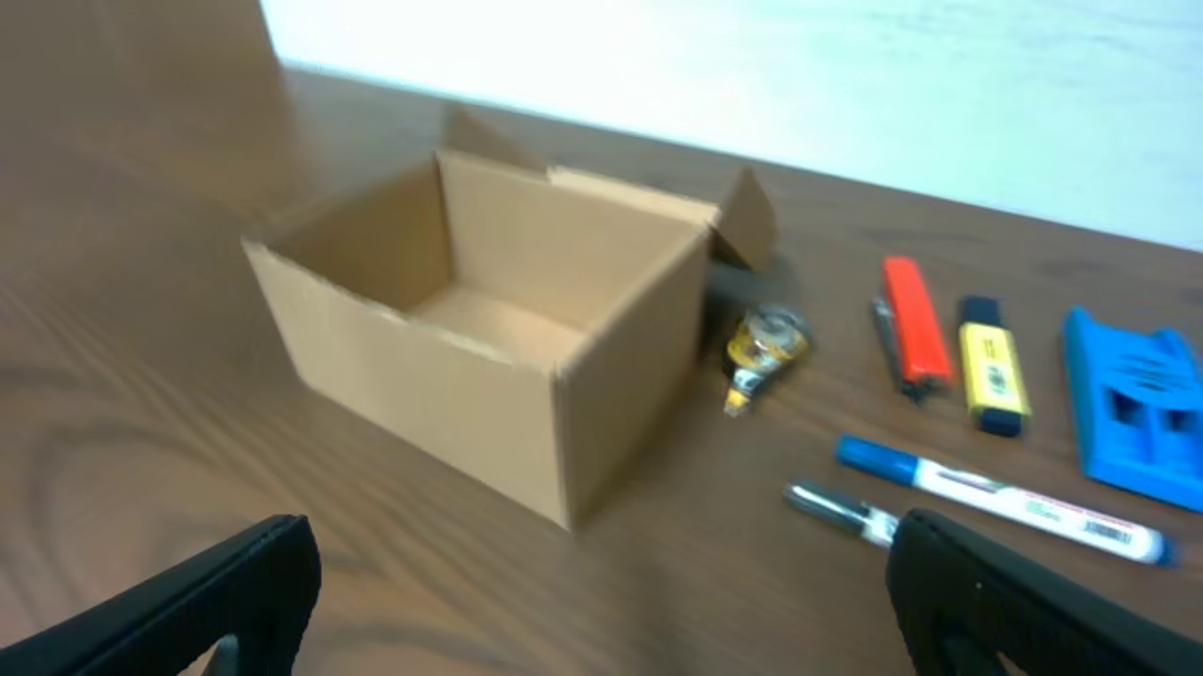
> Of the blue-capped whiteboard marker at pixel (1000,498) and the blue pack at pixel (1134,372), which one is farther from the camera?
Looks like the blue pack.
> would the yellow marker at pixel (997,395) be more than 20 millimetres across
yes
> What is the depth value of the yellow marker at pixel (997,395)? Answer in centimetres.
33 centimetres, roughly.
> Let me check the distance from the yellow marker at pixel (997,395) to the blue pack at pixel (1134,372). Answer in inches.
3 inches
